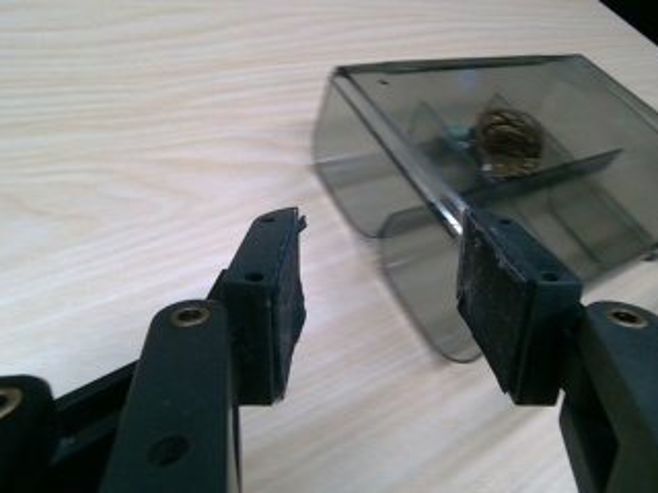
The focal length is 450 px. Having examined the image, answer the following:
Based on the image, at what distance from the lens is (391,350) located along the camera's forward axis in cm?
16.8

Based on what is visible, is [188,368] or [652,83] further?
[652,83]

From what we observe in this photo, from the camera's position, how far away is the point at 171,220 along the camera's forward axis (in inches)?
6.94

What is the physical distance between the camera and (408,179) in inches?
6.21

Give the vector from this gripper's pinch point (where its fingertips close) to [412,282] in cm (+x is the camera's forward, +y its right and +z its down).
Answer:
(6.7, 2.3, 1.9)

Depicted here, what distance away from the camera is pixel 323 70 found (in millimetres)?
266

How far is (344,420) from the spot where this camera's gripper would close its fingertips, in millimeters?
75

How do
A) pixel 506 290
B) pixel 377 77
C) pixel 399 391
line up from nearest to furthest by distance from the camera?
pixel 506 290, pixel 399 391, pixel 377 77

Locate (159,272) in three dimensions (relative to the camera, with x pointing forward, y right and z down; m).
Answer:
(0.162, -0.060, 0.009)

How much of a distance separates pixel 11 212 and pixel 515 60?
24.5 cm

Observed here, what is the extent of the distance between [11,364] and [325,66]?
0.218m

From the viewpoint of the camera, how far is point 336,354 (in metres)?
0.161

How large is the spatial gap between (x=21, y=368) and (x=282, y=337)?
0.321ft

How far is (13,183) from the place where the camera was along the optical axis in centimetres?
16.8

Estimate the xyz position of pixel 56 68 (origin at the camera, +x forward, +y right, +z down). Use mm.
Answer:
(208, -124, -81)

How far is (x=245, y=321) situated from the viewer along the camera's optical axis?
7.8 centimetres

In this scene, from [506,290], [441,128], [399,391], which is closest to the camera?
[506,290]

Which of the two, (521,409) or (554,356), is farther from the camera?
(521,409)

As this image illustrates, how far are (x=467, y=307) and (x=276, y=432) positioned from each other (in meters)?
0.076

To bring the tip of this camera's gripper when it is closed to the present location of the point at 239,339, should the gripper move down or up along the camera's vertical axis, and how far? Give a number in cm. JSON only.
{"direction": "down", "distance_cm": 2.1}

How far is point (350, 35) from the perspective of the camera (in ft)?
0.989

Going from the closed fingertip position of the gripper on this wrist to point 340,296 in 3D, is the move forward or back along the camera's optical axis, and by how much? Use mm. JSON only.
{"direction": "forward", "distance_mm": 69}

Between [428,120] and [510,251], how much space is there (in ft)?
0.509

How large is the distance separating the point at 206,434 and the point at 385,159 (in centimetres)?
13.0

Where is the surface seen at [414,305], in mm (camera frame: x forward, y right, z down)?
(178, 34, 24)

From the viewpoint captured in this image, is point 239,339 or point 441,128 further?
point 441,128

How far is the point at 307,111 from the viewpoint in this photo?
23.9cm
